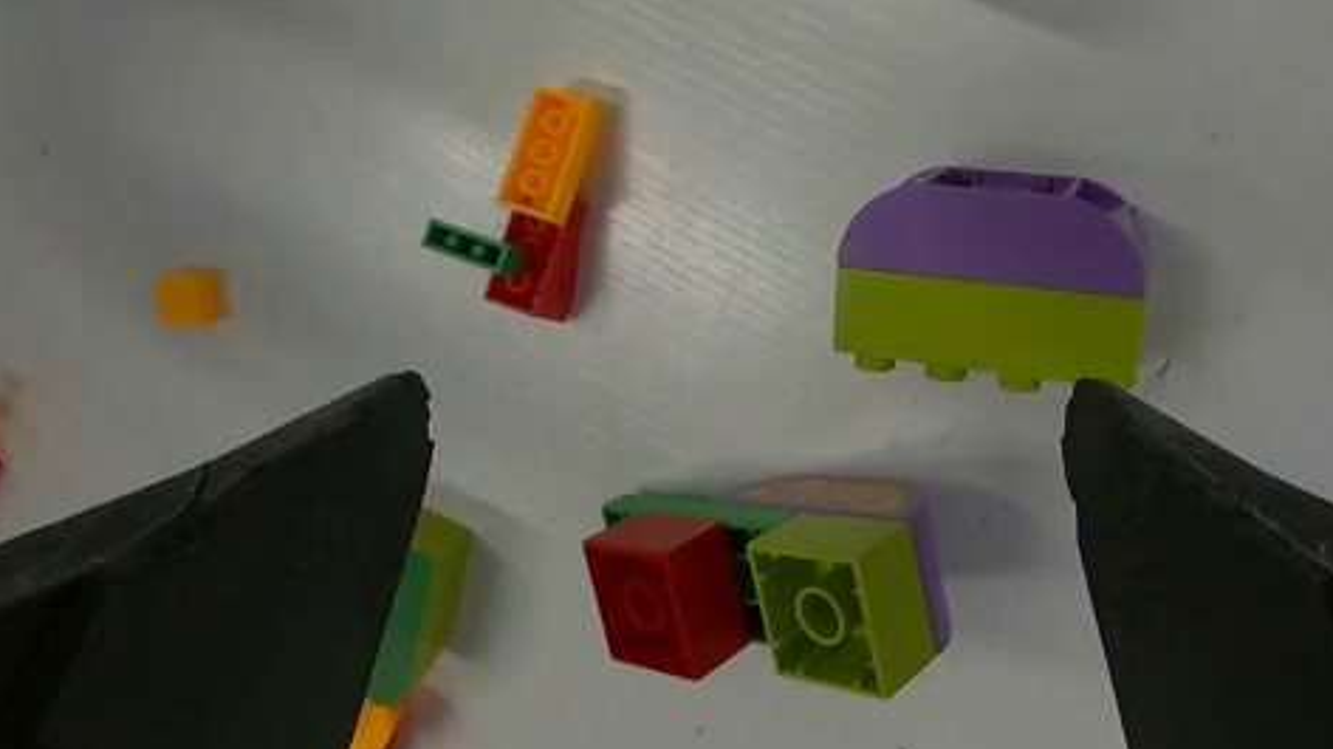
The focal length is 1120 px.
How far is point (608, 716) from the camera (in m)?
0.322
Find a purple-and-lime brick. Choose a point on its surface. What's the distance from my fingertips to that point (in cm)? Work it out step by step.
Where the fingertips would meet: pixel (742, 400), depth ~ 14.9 cm
Purple-and-lime brick: pixel (992, 278), depth ~ 22.8 cm
Forward = object depth - fingertip depth = 22.8 - 14.9 = 7.9 cm
Right of the fingertips ~ 4.8 cm
Down from the fingertips ~ -1.5 cm
Straight-line distance = sqrt(forward**2 + right**2 + down**2) = sqrt(7.9**2 + 4.8**2 + (-1.5)**2) = 9.4 cm
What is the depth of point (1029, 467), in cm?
26.6
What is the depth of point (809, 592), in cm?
23.9
